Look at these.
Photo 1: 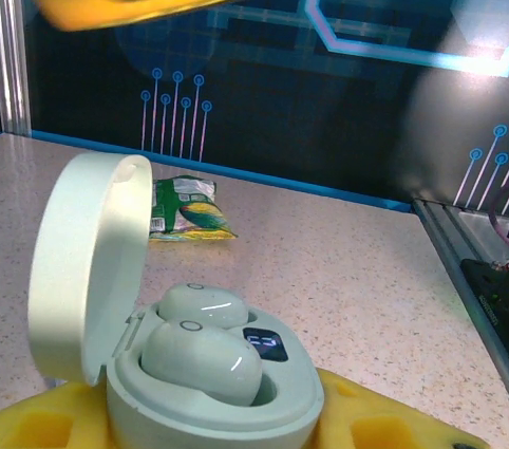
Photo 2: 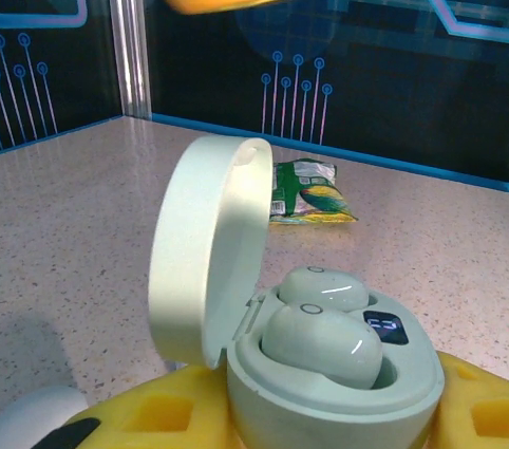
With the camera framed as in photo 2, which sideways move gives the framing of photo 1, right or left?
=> right
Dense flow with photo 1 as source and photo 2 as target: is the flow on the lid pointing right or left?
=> right
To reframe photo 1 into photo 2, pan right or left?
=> left
